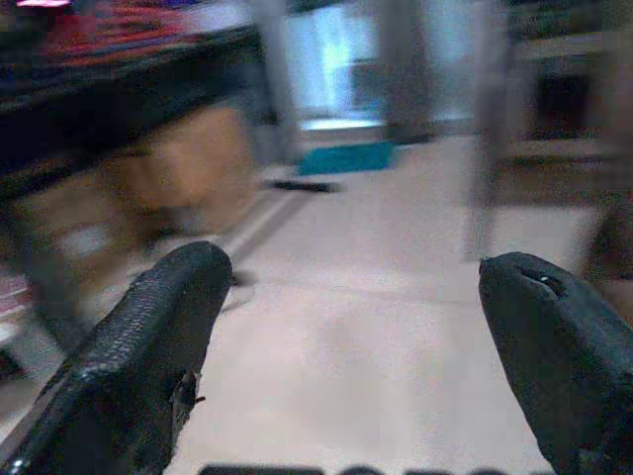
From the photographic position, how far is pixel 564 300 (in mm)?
72

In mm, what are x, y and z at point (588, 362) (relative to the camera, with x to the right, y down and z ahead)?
(42, 20, 63)

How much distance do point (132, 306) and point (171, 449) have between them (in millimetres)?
28

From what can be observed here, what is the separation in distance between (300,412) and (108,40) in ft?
3.262

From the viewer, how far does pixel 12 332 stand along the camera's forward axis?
88.1 centimetres

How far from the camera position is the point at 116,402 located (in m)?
0.070

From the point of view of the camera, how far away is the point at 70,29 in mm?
1004

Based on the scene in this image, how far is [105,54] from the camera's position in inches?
40.52

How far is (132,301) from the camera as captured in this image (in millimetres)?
71

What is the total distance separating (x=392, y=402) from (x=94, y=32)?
112.7 centimetres

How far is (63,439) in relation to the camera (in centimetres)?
6.7

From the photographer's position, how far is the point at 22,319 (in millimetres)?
940

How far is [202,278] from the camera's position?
85 mm

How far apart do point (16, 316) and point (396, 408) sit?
867 millimetres

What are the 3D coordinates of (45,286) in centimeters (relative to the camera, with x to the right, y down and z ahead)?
(-66.8, 11.7, 96.7)

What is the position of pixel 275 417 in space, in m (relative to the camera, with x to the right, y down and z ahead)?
(-0.102, 0.387, 0.871)

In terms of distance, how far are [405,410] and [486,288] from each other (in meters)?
0.822
